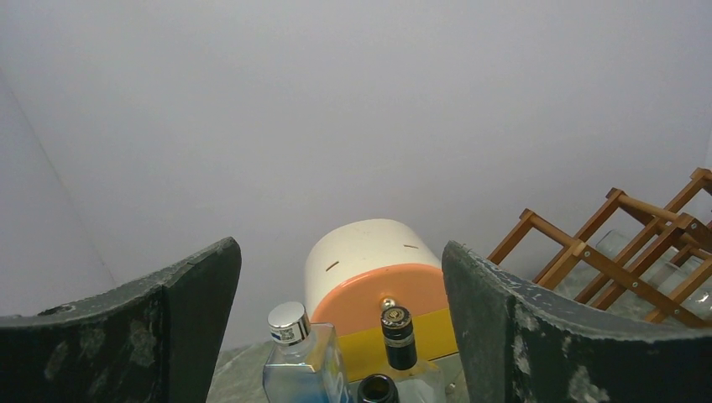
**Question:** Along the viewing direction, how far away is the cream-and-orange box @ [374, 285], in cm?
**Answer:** 45.1 cm

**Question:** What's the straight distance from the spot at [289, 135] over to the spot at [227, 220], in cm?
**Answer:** 18.8 cm

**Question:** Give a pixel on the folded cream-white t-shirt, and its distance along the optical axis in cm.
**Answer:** not in the image

